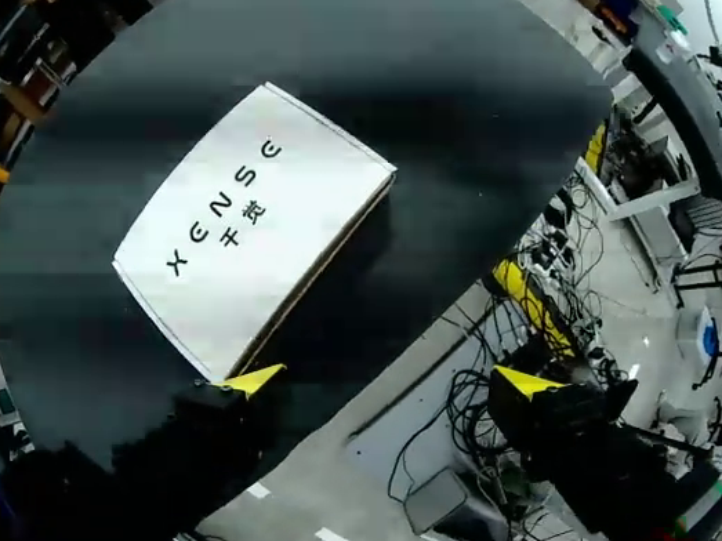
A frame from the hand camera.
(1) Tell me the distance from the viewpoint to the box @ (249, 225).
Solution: 180 mm
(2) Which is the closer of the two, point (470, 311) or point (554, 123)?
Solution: Point (554, 123)
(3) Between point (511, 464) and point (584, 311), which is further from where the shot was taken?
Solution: Point (584, 311)
